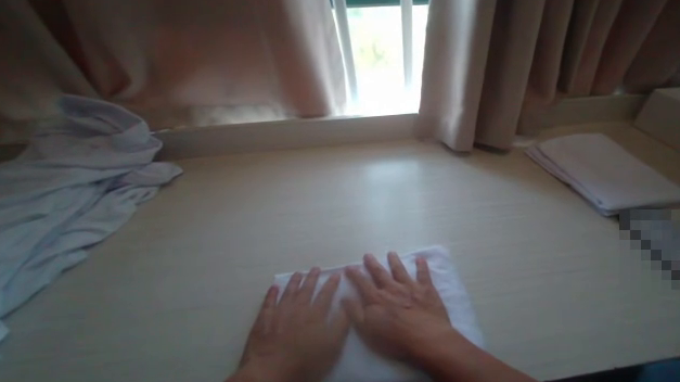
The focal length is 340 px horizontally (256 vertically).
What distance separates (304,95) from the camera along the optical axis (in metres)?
0.718

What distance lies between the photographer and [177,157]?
0.839 metres

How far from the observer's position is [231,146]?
0.830 m

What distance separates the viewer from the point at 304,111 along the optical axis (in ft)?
2.506

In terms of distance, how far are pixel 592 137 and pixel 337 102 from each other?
56.7cm

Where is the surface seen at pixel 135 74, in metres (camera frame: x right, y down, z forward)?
(-0.399, -0.308, 0.721)

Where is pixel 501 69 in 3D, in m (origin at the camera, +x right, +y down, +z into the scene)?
(0.282, -0.283, 0.532)

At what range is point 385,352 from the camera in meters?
0.404

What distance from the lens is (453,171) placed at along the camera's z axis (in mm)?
717

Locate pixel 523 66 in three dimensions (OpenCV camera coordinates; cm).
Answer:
(32.3, -29.2, 52.8)

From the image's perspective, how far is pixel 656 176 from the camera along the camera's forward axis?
530 millimetres

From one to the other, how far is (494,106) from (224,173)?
1.992 ft

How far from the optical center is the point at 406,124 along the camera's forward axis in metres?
0.777

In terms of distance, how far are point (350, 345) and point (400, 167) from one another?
1.533ft

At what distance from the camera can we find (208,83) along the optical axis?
0.740 meters
